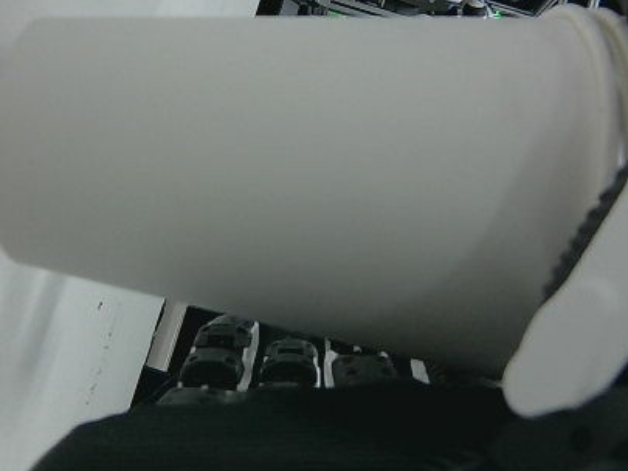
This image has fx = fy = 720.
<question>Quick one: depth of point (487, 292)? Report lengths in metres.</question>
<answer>0.111 metres, roughly.</answer>
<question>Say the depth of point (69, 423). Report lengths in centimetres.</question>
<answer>Estimated at 34.5 centimetres.</answer>
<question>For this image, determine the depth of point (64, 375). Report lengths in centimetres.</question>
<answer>31.3 centimetres or so.</answer>
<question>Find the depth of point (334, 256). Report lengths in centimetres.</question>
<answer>It's roughly 11.5 centimetres from the lens.</answer>
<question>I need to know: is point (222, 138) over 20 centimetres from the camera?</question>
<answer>No.</answer>
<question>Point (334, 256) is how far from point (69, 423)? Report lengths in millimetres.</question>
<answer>Best guess: 273 millimetres.</answer>
